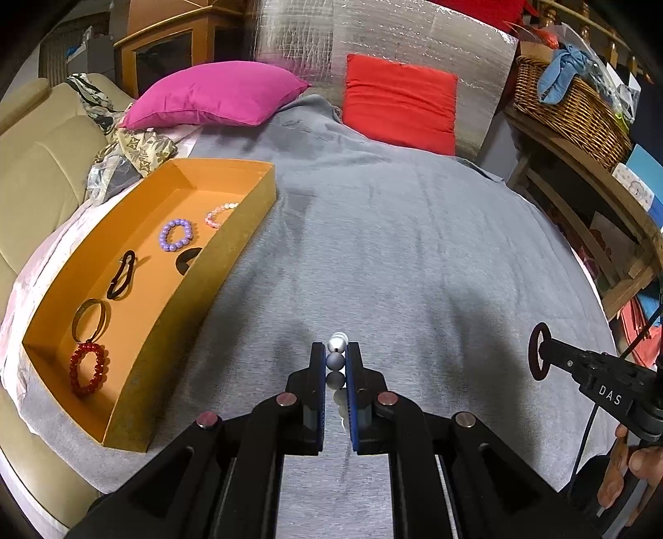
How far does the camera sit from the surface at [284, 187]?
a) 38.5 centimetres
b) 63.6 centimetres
a

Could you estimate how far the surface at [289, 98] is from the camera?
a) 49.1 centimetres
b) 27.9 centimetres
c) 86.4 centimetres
a

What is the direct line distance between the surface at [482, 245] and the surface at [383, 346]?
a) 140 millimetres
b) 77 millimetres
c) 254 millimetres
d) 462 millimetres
c

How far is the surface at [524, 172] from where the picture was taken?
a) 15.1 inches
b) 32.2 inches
b

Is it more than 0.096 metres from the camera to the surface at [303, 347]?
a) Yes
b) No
a

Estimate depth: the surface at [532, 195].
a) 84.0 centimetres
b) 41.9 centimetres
a

